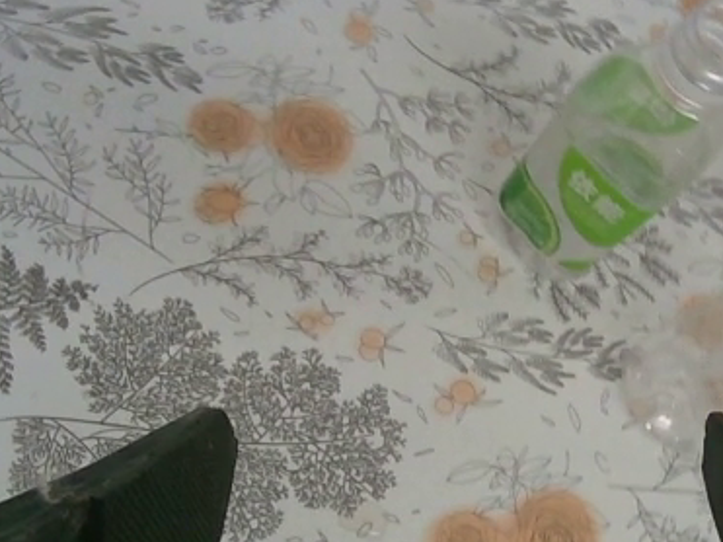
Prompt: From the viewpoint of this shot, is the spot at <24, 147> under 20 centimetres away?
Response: no

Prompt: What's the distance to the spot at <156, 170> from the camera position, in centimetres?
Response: 36.0 centimetres

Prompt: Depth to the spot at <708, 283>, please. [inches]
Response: 15.3 inches

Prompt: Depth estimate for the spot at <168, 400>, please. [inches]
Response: 12.9 inches

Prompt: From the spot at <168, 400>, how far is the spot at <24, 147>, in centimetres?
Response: 12.8 centimetres

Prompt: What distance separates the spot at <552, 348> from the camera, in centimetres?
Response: 36.2 centimetres

